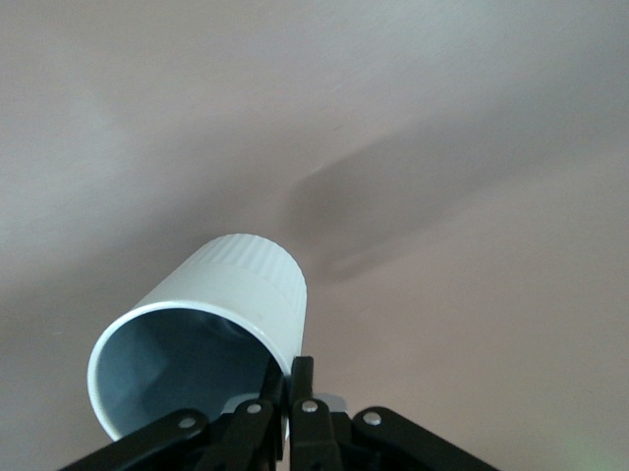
Seen from the camera, of the point at <418, 342> and the point at <195, 270> the further one is the point at <418, 342>.
Seen from the camera, of the cup at <231, 295> and the point at <100, 299> the further one is the point at <100, 299>.
Seen from the camera, of the point at <482, 18> and the point at <44, 230> the further one is the point at <44, 230>.
Seen from the camera, of the point at <365, 394> and the point at <25, 129> the further one is the point at <365, 394>.
Measured point to point, the point at <25, 129> and the cup at <231, 295> are 10.6 inches apart.
The distance from the point at <482, 18> to the point at <44, 230> is 15.3 inches.
